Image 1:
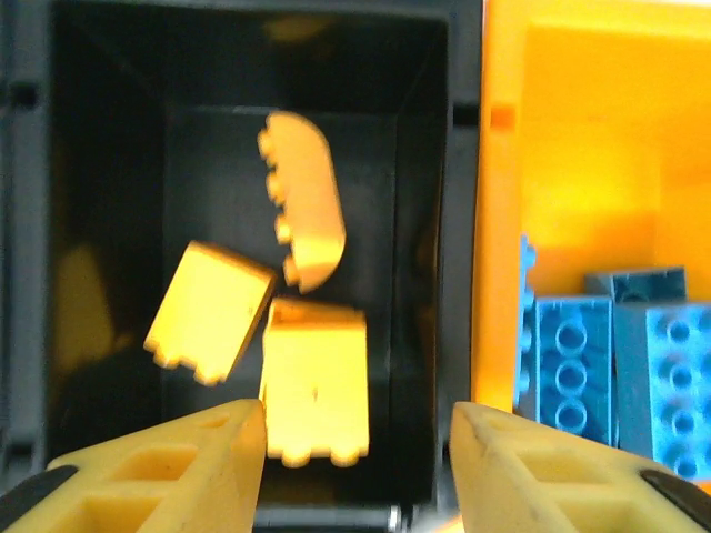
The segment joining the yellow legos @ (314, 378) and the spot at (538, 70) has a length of 0.122 m.
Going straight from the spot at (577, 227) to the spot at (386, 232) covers 0.086 m.
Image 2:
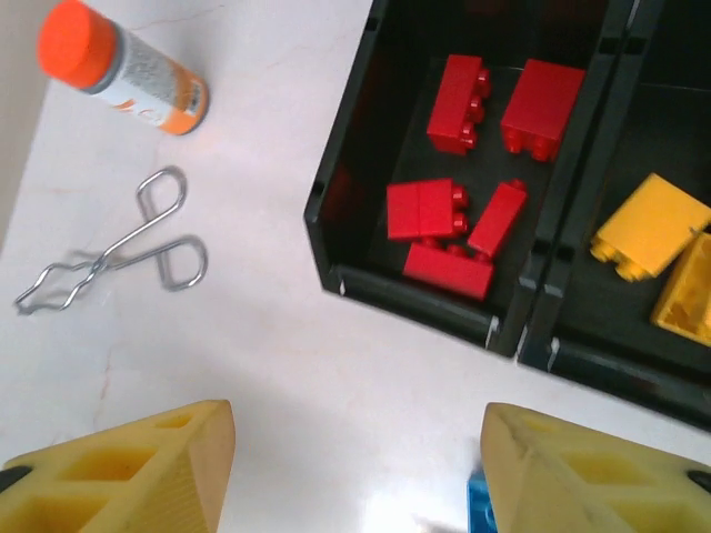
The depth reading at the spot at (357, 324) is 0.298 m.
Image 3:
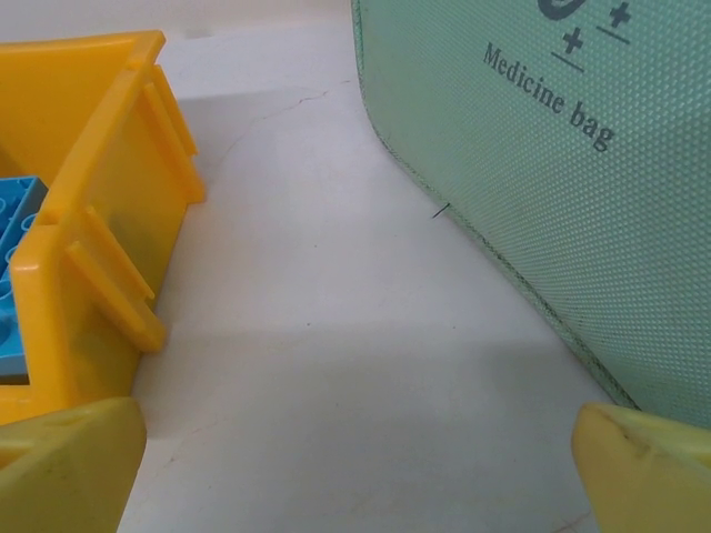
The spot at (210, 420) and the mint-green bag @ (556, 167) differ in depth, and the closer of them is the mint-green bag @ (556, 167).
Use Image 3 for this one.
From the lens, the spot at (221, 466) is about 0.152 m away.
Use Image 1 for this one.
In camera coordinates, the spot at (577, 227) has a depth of 0.194 m.
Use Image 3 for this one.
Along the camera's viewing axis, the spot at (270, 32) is 0.369 m out.
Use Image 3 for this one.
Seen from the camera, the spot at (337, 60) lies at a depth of 0.329 m.
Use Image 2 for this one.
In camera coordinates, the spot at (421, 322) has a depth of 0.248 m.
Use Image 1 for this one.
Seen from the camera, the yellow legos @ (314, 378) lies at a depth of 0.136 m.
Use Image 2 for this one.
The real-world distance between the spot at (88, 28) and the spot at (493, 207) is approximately 0.271 m.
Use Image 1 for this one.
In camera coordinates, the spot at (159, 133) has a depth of 0.176 m.
